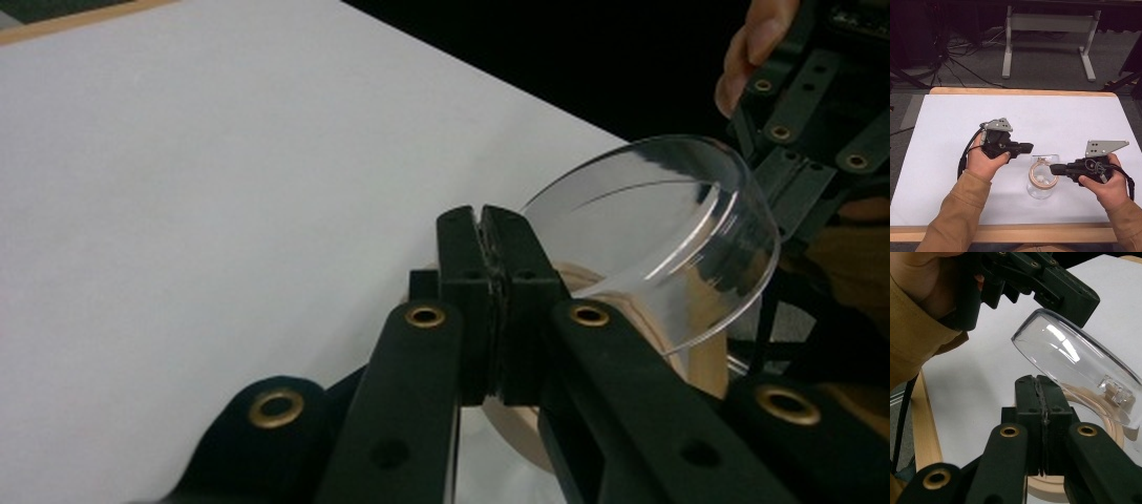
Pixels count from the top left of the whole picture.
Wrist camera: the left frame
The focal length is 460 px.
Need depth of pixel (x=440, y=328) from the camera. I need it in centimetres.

It's about 7.4 centimetres away.

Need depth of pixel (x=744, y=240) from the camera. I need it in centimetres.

It's about 10.2 centimetres away.

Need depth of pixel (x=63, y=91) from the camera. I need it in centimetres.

It's about 29.6 centimetres away.

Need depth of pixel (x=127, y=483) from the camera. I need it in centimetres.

It's about 17.1 centimetres away.

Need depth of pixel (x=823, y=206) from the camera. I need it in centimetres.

It's about 13.7 centimetres away.

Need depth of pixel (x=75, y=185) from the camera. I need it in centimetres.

It's about 25.0 centimetres away.

